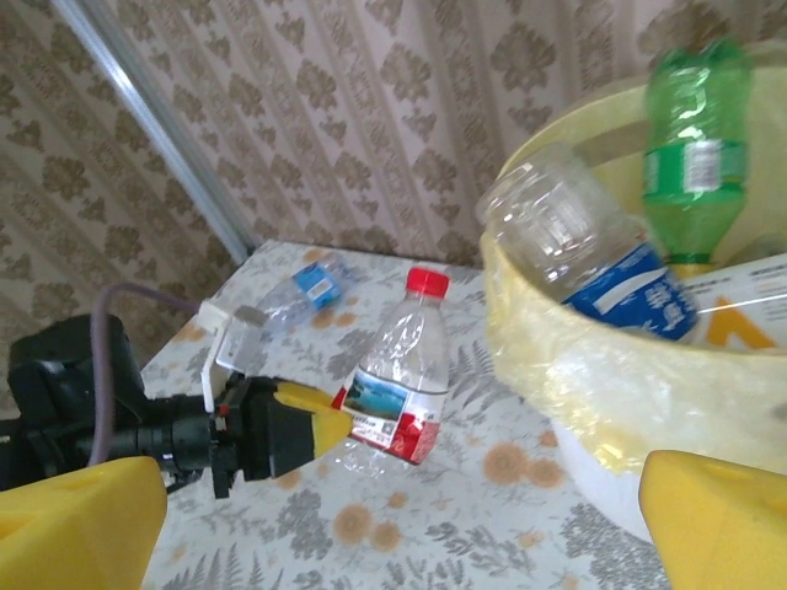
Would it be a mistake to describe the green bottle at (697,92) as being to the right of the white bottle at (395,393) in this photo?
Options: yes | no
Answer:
no
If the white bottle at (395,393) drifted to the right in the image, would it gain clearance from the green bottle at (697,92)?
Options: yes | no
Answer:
no
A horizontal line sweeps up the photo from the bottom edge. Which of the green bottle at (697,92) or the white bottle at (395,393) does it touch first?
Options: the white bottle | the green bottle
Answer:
the white bottle
